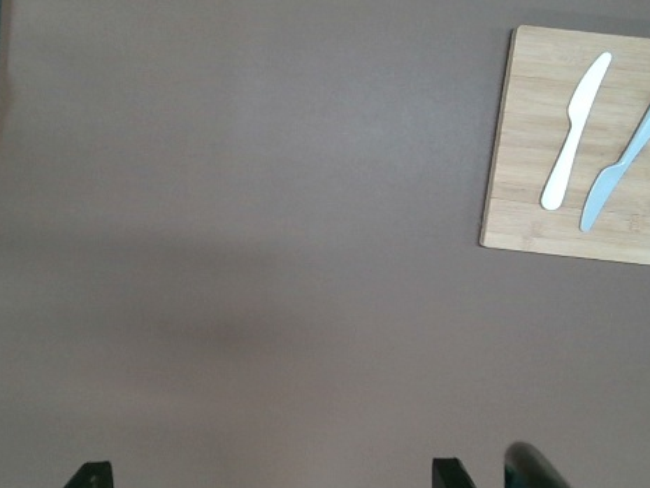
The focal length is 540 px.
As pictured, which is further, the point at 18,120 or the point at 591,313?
the point at 591,313

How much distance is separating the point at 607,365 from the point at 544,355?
3.06 inches

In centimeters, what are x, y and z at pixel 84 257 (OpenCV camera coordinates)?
(-28.0, 1.6, 61.9)

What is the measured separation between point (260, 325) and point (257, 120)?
23.4cm

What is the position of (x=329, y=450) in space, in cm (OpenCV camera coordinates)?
(0.5, 25.5, 65.5)

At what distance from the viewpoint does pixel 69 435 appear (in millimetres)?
645

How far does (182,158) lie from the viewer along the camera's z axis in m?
0.608

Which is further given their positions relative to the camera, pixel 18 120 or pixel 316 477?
pixel 316 477

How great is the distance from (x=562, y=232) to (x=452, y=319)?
6.17 inches

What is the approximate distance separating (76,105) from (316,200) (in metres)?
0.288

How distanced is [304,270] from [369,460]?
252 mm

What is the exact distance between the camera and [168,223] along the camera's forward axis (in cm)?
61.6

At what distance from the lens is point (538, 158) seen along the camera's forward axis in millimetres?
605

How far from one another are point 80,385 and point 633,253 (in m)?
0.667

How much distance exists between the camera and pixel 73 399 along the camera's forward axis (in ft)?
2.097

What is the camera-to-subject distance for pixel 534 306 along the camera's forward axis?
0.638 m

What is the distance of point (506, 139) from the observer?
603 millimetres

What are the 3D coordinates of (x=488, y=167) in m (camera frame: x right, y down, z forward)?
(0.183, -0.086, 0.618)

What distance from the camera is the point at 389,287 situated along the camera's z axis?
2.072 ft

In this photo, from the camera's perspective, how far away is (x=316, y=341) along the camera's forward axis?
63.7 cm

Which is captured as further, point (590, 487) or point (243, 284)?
point (590, 487)
